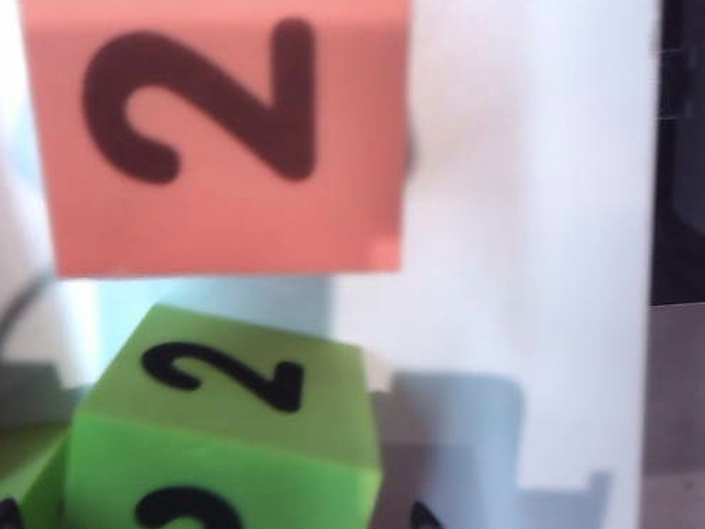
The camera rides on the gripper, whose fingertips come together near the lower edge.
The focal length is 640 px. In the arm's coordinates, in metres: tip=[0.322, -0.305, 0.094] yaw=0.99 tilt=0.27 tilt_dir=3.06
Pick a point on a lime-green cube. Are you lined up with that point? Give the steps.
Lime-green cube: at (219, 471)
Spot straight below the gripper: (222, 491)
Offset right in the picture ≈ -0.001 m
Offset up in the picture ≈ 0.004 m
Picture right, in the arm's axes = (cos(yaw), sin(yaw)) = (cos(0.99), sin(0.99)) = (0.549, 0.836)
Picture up, in the arm's axes = (-sin(yaw), cos(yaw)) = (-0.836, 0.549)
Move = offset right * picture right + offset up * picture up = -0.001 * (0.549, 0.836) + 0.004 * (-0.836, 0.549) = (-0.004, 0.001) m
New position = tip + move = (0.322, -0.305) + (-0.004, 0.001) = (0.318, -0.304) m
Distance to move = sqrt((-0.004)^2 + 0.001^2) = 0.004 m
Lined up (within 0.02 m)? 0.004 < 0.02, so yes
